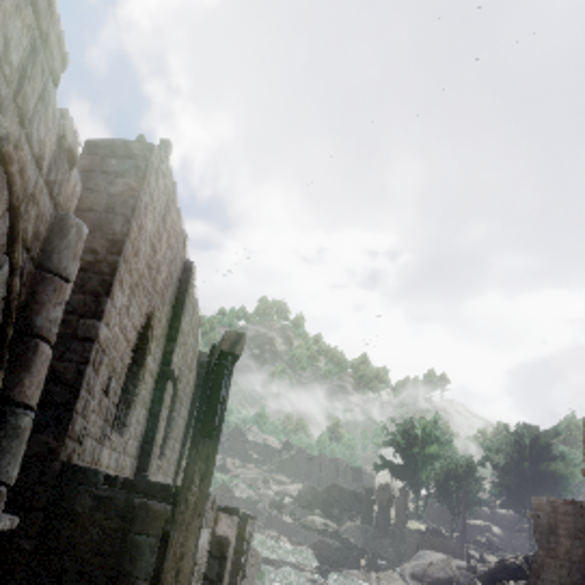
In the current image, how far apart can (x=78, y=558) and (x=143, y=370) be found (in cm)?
786

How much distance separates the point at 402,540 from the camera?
6952 centimetres

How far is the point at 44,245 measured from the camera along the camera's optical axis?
22.2 feet

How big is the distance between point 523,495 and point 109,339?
7182cm

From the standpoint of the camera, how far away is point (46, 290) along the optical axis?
671 centimetres

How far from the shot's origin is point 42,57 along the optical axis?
5.18 m

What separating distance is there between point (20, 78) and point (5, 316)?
6.86ft

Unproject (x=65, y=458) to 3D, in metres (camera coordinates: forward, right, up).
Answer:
(11.01, -3.50, -2.42)

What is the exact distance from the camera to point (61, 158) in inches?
258

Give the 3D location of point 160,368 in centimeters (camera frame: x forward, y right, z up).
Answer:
(2064, -390, -200)

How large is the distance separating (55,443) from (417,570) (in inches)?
1880

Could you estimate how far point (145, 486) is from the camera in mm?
10866

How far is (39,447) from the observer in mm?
10632

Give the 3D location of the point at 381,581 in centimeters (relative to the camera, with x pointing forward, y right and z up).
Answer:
(4659, 514, -1690)

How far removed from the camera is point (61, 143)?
6402 millimetres

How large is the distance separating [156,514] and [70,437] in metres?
1.77

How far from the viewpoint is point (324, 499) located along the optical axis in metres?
84.3
